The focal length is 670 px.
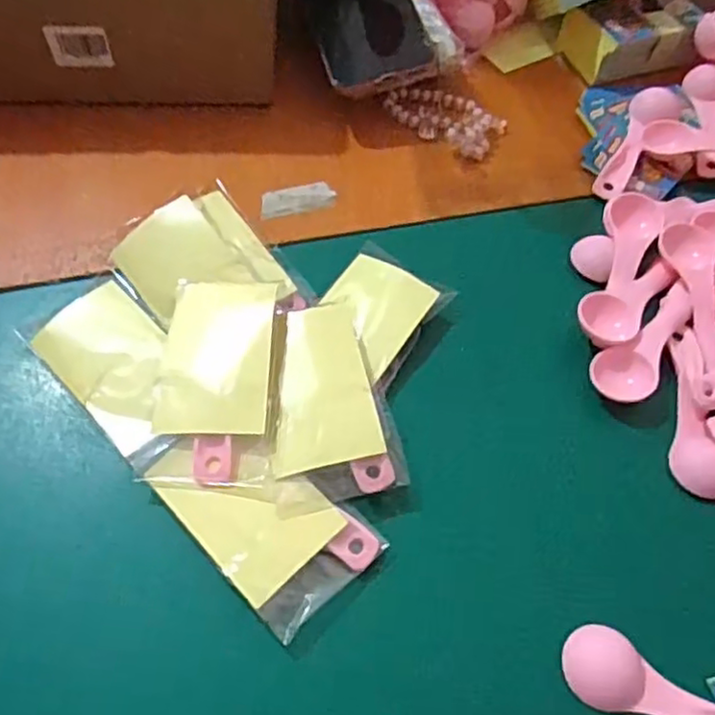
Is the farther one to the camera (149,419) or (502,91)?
(502,91)

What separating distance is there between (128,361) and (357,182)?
204 mm

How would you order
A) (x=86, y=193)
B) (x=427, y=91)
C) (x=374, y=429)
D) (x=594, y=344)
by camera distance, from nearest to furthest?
(x=374, y=429) → (x=594, y=344) → (x=86, y=193) → (x=427, y=91)

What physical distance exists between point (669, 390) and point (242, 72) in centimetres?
37.9

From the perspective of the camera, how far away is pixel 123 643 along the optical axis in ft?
1.066

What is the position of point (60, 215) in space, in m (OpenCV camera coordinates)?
(-0.198, -0.094, 0.448)

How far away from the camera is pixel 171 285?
15.75 inches

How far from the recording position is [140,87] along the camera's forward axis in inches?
20.13

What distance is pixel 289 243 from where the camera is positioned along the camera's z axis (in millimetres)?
433

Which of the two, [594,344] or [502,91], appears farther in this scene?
[502,91]

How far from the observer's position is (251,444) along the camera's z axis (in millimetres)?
350

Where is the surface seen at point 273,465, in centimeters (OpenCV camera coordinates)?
(-4.3, 5.6, 34.7)

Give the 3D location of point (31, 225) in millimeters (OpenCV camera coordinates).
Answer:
(-215, -87, 444)

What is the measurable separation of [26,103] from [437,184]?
0.308 m

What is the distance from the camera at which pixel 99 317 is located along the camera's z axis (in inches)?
15.38

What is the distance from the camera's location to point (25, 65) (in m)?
0.478

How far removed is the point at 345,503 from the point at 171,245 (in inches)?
7.38

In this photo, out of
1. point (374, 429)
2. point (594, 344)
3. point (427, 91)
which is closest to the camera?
point (374, 429)

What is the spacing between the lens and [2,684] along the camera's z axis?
0.310 meters

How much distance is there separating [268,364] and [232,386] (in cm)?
2.3

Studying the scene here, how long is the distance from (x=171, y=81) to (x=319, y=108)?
0.374 feet

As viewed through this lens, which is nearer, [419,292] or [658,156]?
[419,292]

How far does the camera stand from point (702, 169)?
484 mm
